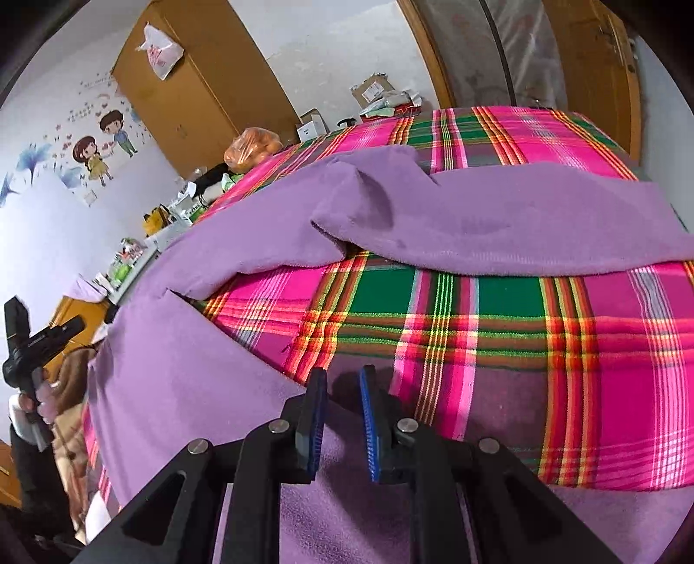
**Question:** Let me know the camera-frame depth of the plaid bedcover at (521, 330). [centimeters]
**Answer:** 10.8 centimeters.

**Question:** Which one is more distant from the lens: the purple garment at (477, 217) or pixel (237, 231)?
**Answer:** Pixel (237, 231).

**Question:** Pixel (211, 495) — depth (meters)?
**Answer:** 0.051 meters.

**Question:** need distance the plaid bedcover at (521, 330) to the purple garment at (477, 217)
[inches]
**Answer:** 3.4 inches.

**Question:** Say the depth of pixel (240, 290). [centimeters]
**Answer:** 22.9 centimeters.

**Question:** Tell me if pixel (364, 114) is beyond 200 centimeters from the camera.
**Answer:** No.

